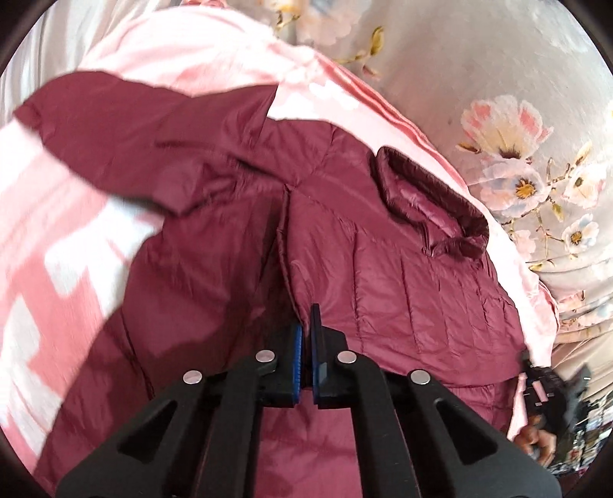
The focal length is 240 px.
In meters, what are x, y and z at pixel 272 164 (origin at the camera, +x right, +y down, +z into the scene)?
(-0.029, -0.075, 0.197)

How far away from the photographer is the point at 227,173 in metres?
0.16

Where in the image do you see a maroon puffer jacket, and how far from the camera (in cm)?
(402, 276), 21.8 cm

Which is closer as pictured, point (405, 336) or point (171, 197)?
point (171, 197)

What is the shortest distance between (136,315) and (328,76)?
507 mm

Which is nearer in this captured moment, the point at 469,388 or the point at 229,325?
the point at 229,325

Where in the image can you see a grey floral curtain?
(517,126)

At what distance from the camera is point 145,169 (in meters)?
0.13

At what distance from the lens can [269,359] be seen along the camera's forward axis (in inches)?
2.77

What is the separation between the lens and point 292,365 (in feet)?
0.23

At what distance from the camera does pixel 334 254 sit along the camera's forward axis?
0.18 m

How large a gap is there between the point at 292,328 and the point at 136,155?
0.17 metres

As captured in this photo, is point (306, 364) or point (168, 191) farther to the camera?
point (168, 191)

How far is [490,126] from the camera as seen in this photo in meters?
0.31

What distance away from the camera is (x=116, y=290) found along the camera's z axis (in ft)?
0.37

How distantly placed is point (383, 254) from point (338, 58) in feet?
1.43

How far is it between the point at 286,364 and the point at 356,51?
0.52m

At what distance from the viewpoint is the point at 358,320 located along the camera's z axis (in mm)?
161

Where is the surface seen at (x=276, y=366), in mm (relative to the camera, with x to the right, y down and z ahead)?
(-10, 39, 71)

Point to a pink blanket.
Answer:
(58, 238)
